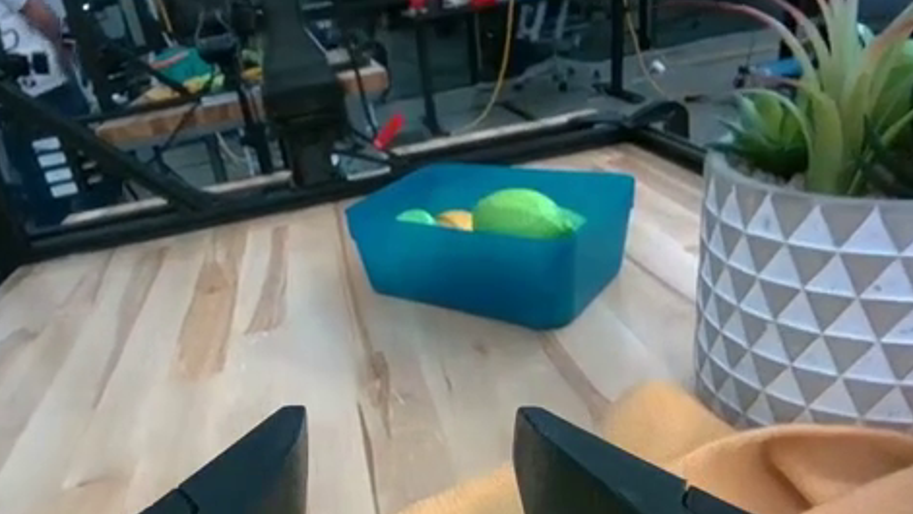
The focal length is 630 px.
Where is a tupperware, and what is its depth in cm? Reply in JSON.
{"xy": [497, 251], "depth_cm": 40.2}
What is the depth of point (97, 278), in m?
0.651
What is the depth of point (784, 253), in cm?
24.1
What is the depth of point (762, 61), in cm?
414.6
